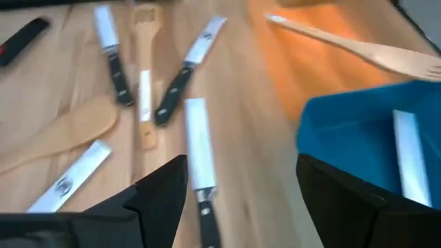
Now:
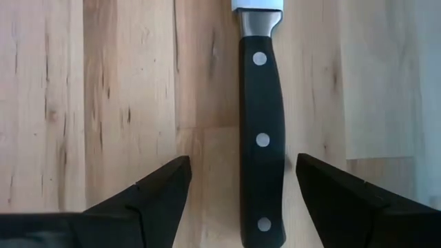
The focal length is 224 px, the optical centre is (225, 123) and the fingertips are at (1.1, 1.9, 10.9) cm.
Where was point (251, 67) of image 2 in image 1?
[203, 215]
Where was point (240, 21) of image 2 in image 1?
[196, 195]
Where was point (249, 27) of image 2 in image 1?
[201, 197]
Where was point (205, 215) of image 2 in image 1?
out of view
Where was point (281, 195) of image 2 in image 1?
out of view
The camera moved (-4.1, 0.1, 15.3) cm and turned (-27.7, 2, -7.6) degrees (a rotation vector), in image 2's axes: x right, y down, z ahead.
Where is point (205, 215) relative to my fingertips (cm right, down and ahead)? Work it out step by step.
Match in image 1: out of view, so can't triangulate
Depth by eye ≈ 10.5 cm
Right of the camera = (x - centre x) · depth / focal length = (205 - 225) · 10.5 / 224 = -0.9 cm
Down from the camera = (y - centre y) · depth / focal length = (215 - 123) · 10.5 / 224 = 4.3 cm
Offset = (right, down, depth) - fingertips = (-0.9, 4.3, 10.5) - (1.1, 1.9, 10.9) = (-2.0, 2.4, -0.4) cm
Would closing now pinch that exact spot? no
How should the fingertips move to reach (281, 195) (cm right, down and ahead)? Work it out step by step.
Match in image 1: out of view, so can't triangulate
Depth by eye ≈ 9.2 cm
Right of the camera = (x - centre x) · depth / focal length = (281 - 225) · 9.2 / 224 = 2.3 cm
Down from the camera = (y - centre y) · depth / focal length = (195 - 123) · 9.2 / 224 = 3.0 cm
Offset = (right, down, depth) - fingertips = (2.3, 3.0, 9.2) - (1.1, 1.9, 10.9) = (1.2, 1.1, -1.7) cm
Would closing now pinch that exact spot? yes
